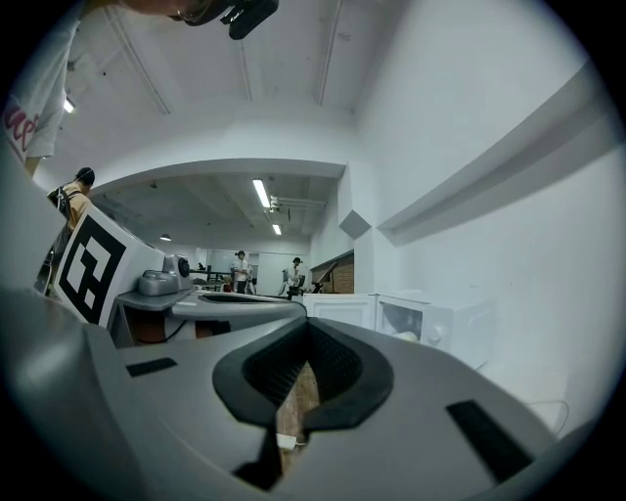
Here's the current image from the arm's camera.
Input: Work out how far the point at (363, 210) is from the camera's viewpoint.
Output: 115 cm
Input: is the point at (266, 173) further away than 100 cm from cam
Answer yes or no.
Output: yes
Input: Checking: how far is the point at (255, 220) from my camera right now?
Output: 579 cm
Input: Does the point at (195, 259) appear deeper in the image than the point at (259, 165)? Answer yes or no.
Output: yes
